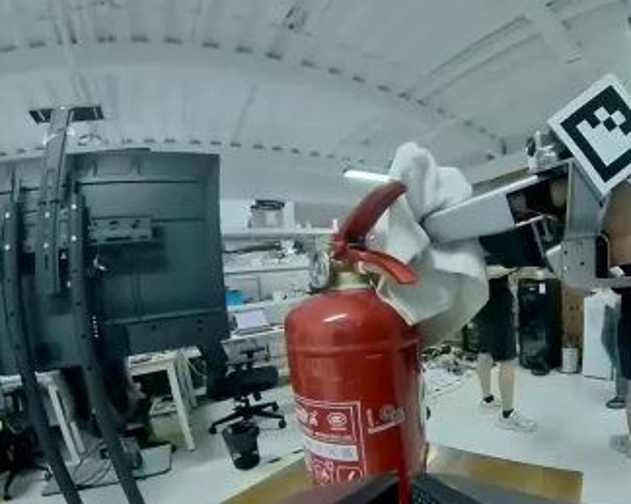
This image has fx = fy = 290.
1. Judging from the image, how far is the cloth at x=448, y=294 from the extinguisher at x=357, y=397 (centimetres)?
11.4cm
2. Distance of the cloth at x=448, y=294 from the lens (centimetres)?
22.4cm
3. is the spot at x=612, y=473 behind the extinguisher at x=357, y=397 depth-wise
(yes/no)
yes
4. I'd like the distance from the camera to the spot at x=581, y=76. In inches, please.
64.7in
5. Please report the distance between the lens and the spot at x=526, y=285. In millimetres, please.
2647mm
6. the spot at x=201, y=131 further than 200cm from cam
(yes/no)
yes
